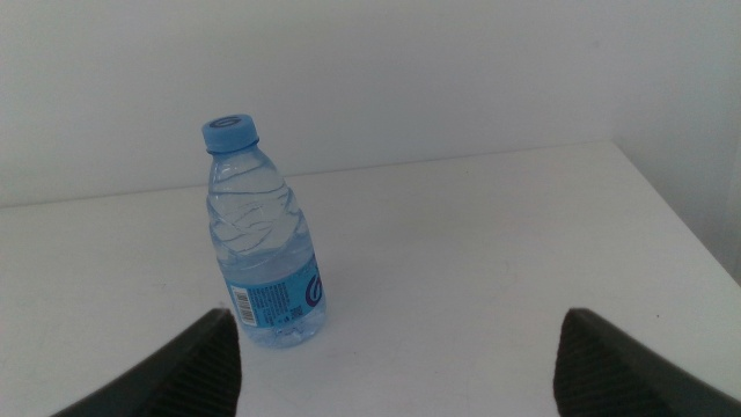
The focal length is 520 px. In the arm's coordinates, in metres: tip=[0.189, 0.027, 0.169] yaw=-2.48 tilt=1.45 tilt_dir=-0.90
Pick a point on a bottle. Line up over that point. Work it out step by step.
Bottle: pixel (261, 238)
Spot straight below the gripper: below the image
Gap right in the image ≈ -0.089 m
Gap up in the image ≈ 0.202 m
Image right, in the arm's axes = (cos(yaw), sin(yaw)) = (cos(-2.48), sin(-2.48)) = (-0.789, -0.614)
Image up, in the arm's axes = (-sin(yaw), cos(yaw)) = (0.614, -0.789)
Move = gap right × image right + gap up × image up = -0.089 × (-0.789, -0.614) + 0.202 × (0.614, -0.789) = (0.194, -0.105) m
Goal = tip + move = (0.189, 0.027) + (0.194, -0.105) = (0.383, -0.078) m
Distance to move = √(0.194² + (-0.105)²) = 0.221 m
Lined up before the move (within 0.02 m)? 0.221 ≥ 0.02, so no
